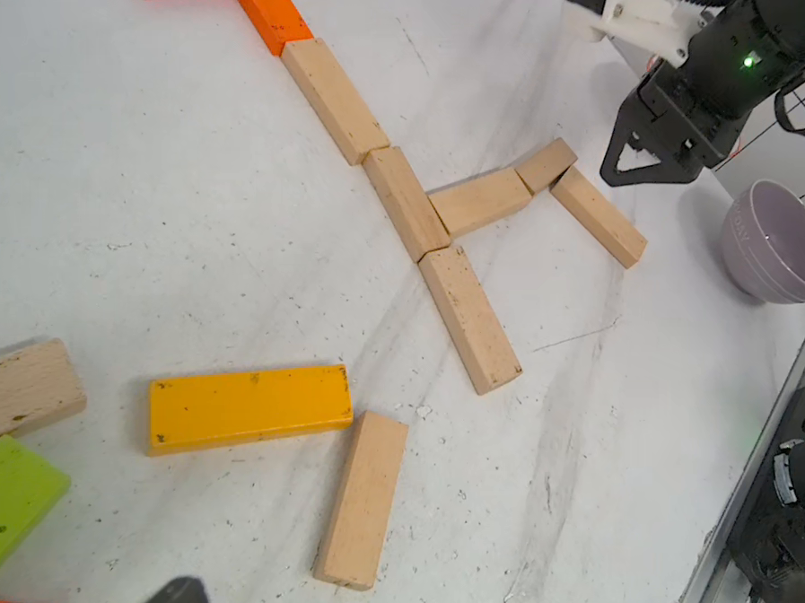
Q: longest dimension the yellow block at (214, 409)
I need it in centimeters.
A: 8.9 cm or so.
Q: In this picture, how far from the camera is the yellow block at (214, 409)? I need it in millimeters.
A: It's about 273 mm away.
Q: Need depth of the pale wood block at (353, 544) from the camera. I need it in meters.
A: The depth is 0.279 m.
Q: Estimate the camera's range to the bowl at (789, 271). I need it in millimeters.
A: The depth is 520 mm.
